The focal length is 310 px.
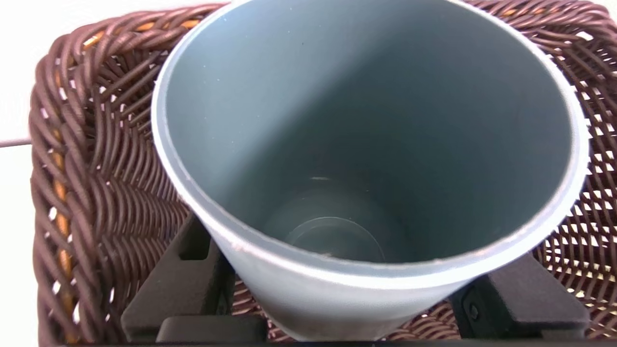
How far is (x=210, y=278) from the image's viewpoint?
3.14 inches

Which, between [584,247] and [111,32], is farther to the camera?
[584,247]

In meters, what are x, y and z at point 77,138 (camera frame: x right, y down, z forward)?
(-0.082, -0.013, 0.109)

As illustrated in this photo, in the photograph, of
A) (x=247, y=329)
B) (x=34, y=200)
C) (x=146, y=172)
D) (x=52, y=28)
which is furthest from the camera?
(x=52, y=28)

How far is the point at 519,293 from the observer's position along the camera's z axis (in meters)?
0.08

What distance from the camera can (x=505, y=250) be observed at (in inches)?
1.87

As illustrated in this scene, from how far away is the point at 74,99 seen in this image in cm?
11.0

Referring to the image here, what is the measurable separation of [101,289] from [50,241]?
0.87 inches

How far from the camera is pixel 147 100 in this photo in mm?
140

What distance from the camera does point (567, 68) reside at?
7.66 inches

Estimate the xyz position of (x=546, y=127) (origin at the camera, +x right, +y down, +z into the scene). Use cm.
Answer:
(5.3, -1.1, 6.8)

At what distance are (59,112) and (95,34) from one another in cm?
3.4

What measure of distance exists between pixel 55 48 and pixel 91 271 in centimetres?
8.2

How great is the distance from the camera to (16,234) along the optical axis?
189mm

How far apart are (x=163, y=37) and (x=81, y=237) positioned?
0.08m

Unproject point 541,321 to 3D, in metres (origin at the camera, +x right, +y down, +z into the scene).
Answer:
(0.053, 0.033, 0.070)

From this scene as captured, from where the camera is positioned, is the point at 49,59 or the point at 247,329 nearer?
the point at 247,329

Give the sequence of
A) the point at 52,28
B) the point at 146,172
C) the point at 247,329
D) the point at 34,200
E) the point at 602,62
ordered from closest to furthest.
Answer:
the point at 247,329 → the point at 34,200 → the point at 146,172 → the point at 602,62 → the point at 52,28

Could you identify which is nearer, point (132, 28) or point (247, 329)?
point (247, 329)

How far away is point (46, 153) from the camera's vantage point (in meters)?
0.10

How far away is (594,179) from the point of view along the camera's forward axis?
19.9cm

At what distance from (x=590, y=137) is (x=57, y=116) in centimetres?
28.5

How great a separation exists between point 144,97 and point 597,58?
25.2cm
